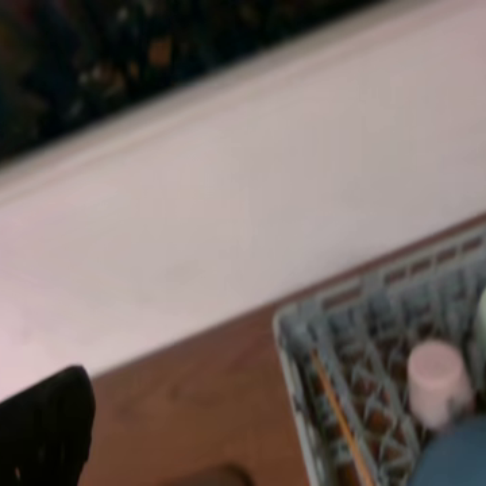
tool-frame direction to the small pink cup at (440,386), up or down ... down
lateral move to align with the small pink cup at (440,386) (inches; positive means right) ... 5.8
